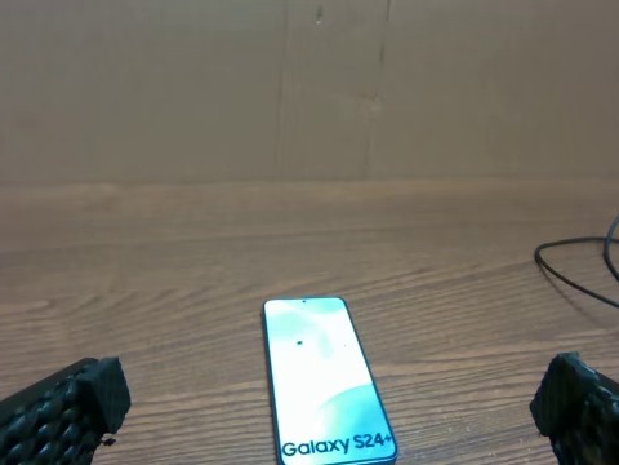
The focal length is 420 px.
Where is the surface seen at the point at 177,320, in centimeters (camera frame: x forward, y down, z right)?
(35.4, 7.5, -11.1)

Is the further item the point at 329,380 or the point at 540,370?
the point at 540,370

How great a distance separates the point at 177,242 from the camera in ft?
1.511

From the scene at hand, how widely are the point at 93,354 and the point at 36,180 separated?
0.347 m

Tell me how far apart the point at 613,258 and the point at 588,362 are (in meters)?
0.231

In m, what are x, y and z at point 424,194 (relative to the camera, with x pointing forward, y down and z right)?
(0.641, -0.058, 0.177)

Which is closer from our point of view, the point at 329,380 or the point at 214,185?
the point at 329,380

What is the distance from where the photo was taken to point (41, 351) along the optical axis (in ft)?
1.026

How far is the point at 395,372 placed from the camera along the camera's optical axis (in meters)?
0.325

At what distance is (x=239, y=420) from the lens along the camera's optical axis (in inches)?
10.91

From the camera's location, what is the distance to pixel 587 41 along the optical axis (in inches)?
26.39

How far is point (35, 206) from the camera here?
0.501 m

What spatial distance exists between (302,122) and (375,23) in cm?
16.6

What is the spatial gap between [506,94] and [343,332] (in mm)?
538

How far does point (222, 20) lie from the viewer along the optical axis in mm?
523

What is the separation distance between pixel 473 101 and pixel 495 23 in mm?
113

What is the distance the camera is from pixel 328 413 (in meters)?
0.278

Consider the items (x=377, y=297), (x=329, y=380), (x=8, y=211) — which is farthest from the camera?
(x=8, y=211)

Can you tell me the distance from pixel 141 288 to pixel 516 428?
32.7 centimetres

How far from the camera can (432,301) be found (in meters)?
0.407

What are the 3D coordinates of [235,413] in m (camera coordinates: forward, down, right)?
(0.282, 0.122, -0.050)

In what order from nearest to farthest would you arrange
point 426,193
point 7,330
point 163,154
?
1. point 7,330
2. point 163,154
3. point 426,193

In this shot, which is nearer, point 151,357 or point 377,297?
point 151,357
